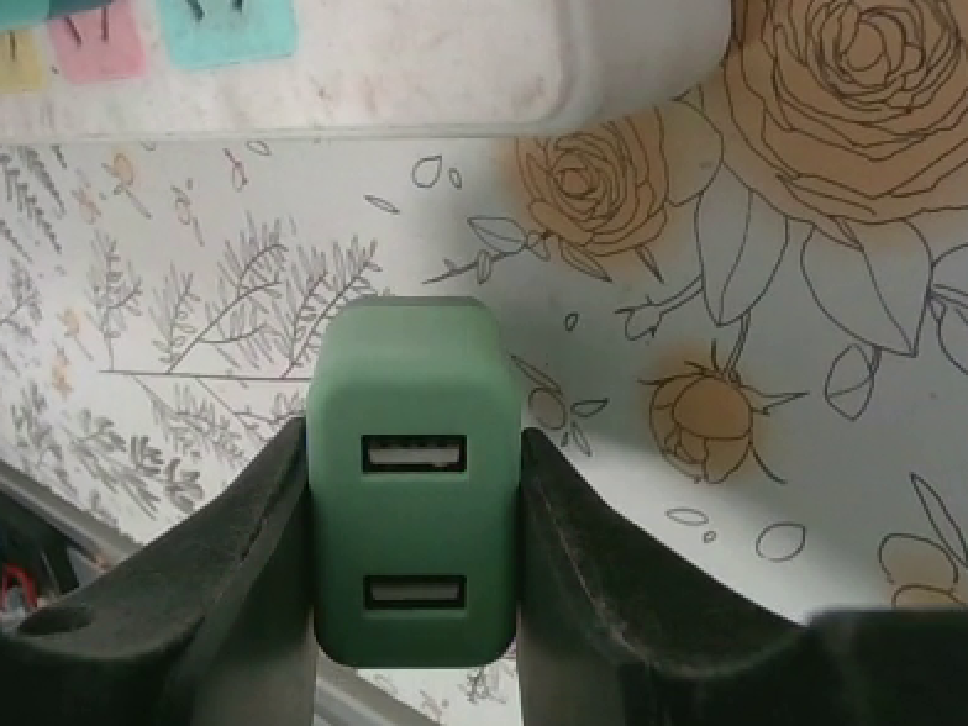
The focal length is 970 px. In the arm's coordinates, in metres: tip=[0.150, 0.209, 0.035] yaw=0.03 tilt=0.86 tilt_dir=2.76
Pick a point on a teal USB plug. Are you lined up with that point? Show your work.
Teal USB plug: pixel (413, 401)
Going straight down, the gripper lands at: (526, 385)
Error right in the image ≈ 0.017 m (as if seen from straight overhead; perspective puts the point's pixel left of the landing spot)
Error up in the image ≈ 0.026 m
Image right, in the arm's axes = (cos(yaw), sin(yaw)) = (cos(0.03), sin(0.03)) = (1.000, 0.030)
Image up, in the arm's axes = (-sin(yaw), cos(yaw)) = (-0.030, 1.000)
Move = error right · image right + error up · image up = 0.017 · (1.000, 0.030) + 0.026 · (-0.030, 1.000) = (0.016, 0.027) m
Target = tip + move = (0.150, 0.209) + (0.016, 0.027) = (0.166, 0.236) m
Distance to move = √(0.016² + 0.027²) = 0.031 m
Lined up (within 0.02 m)? 0.031 ≥ 0.02, so no
